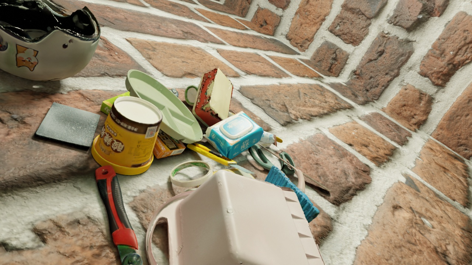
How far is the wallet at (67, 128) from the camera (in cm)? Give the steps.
Edges: (43, 118), (95, 132)
True size ≈ 10.6 cm
Size in pixels = √((95 − 43)² + (132 − 118)²) = 54 px
Focal length ≈ 340 px
Distance from the camera = focal length × true size ÷ size in pixels = 340 × 10.6 ÷ 54 = 66.7 cm
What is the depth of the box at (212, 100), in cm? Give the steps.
Edges: (221, 70), (206, 126)
True size ≈ 16.2 cm
Size in pixels = √((221 − 206)² + (126 − 70)²) = 58 px
Distance from the camera = focal length × true size ÷ size in pixels = 340 × 16.2 ÷ 58 = 95.0 cm
